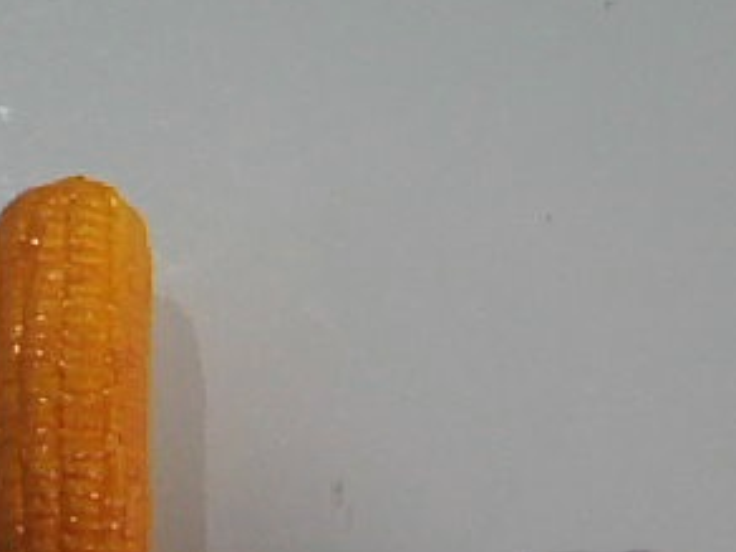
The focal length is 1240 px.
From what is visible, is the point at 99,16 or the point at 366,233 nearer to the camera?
the point at 366,233

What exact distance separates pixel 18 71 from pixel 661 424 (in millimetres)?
227

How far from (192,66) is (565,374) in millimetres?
155

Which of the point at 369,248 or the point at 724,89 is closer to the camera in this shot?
the point at 369,248

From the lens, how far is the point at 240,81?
0.398 m

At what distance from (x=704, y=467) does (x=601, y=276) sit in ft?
0.203

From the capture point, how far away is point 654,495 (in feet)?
1.093

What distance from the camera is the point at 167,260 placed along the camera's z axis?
0.366m

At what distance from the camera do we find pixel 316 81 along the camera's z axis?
0.398 m

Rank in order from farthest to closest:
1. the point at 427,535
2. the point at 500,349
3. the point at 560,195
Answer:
the point at 560,195 > the point at 500,349 > the point at 427,535

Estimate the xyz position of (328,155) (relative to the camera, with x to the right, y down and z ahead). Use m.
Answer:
(-0.012, -0.037, 0.384)

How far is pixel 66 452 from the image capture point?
0.291m

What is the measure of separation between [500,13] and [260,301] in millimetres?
129

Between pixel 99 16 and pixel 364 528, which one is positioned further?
pixel 99 16

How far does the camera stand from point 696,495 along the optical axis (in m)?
0.333

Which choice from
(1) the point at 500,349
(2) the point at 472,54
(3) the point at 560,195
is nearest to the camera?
(1) the point at 500,349

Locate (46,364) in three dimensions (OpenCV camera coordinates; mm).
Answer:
(-79, 22, 299)

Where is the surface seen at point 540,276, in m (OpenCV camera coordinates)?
(0.050, 0.000, 0.365)

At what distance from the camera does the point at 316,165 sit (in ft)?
1.255

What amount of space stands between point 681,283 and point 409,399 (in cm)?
8.6

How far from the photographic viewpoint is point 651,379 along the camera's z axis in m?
0.350

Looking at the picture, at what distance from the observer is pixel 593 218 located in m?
0.375
